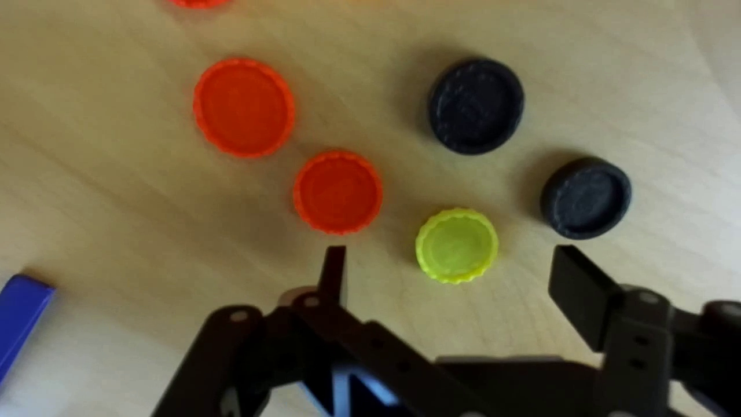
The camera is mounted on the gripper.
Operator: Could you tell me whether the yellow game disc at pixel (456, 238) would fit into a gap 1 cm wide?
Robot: No
